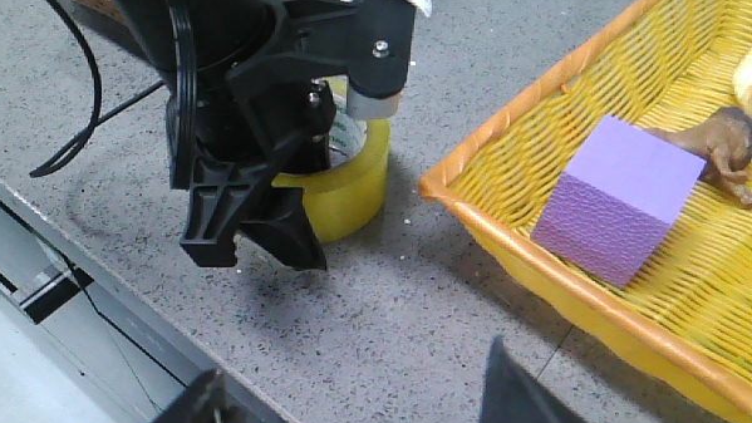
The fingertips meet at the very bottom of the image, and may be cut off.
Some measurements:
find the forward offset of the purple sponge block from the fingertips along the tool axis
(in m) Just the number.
0.208
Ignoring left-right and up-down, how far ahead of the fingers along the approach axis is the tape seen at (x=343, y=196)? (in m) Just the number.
0.254
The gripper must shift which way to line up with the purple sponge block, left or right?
right
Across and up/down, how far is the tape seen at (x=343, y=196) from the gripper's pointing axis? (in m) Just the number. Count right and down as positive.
(-0.007, 0.033)
